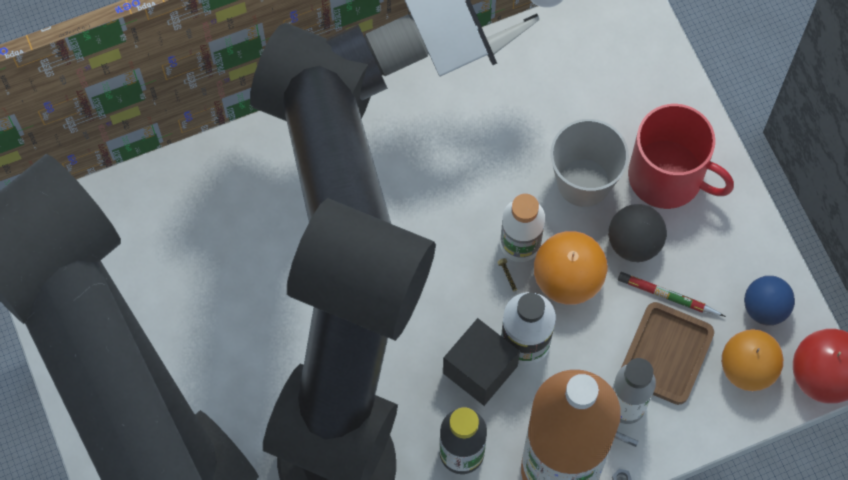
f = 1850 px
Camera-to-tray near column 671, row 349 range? The camera depth at the tray near column 671, row 349 is 6.9 ft.
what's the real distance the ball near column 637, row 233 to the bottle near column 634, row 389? The distance of the ball near column 637, row 233 from the bottle near column 634, row 389 is about 0.7 ft.
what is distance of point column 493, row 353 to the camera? From the lens, point column 493, row 353 is about 6.7 ft away.
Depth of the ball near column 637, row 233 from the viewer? The distance between the lens and the ball near column 637, row 233 is 6.8 ft.
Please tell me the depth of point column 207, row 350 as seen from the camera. The estimated depth of point column 207, row 350 from the camera is 6.9 ft.
